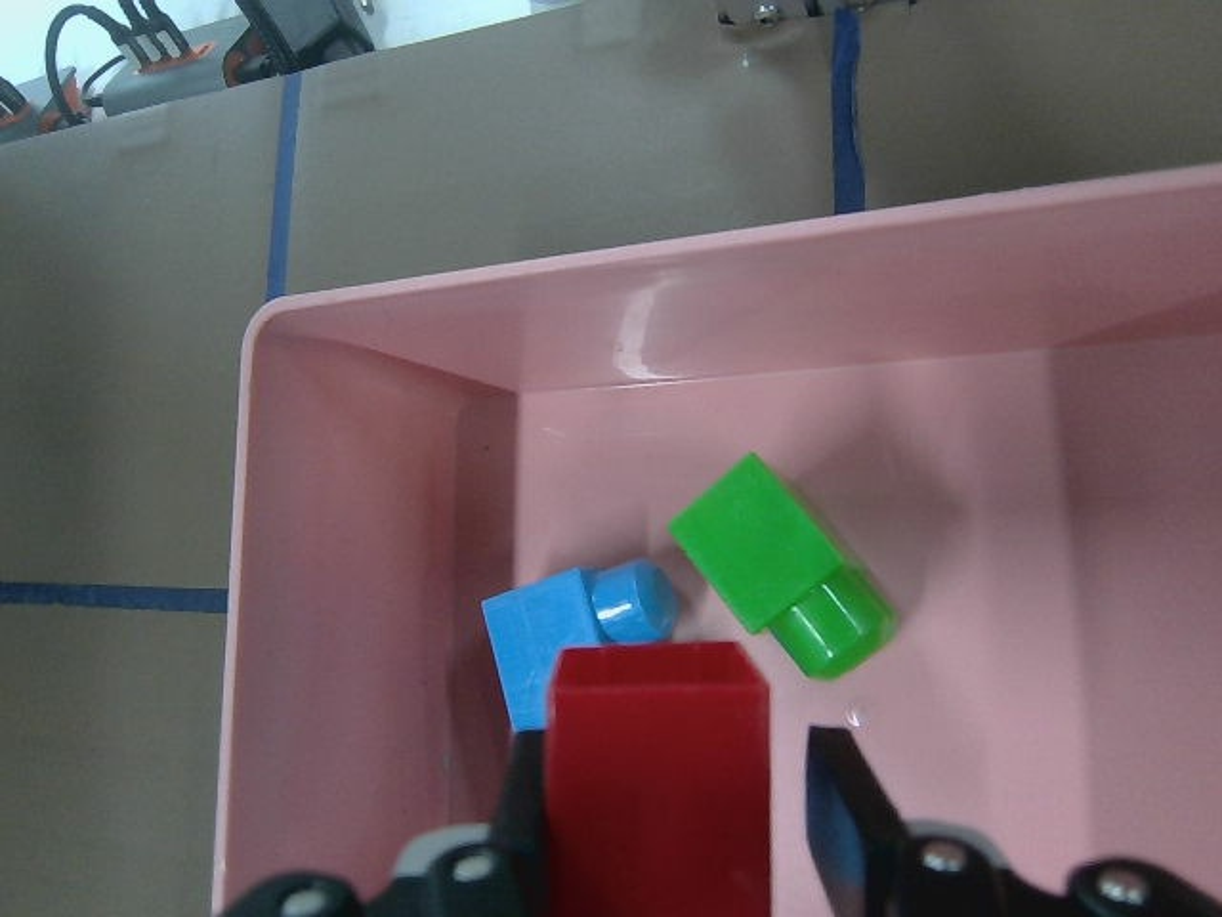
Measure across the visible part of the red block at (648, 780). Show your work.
Real size ≈ 3.2 cm
Edges: (545, 780), (768, 780)
Apparent size = 768 − 545 = 223 px
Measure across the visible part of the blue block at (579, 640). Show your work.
Real size ≈ 6.2 cm
Edges: (498, 669), (676, 606)
Apparent size = √((676 − 498)² + (669 − 606)²) = 189 px
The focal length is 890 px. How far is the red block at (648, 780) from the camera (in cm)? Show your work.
Depth = focal length × real size ÷ apparent size = 890 × 3.2 ÷ 223 = 12.8 cm
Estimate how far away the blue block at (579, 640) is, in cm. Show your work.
Depth = focal length × real size ÷ apparent size = 890 × 6.2 ÷ 189 = 29.2 cm
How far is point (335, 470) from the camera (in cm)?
28.5
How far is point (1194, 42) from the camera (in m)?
0.267
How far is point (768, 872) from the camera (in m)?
0.125
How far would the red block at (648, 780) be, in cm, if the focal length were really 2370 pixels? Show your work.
Depth = focal length × real size ÷ apparent size = 2370 × 3.2 ÷ 223 = 34.0 cm
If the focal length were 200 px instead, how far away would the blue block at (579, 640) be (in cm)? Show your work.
Depth = focal length × real size ÷ apparent size = 200 × 6.2 ÷ 189 = 6.6 cm
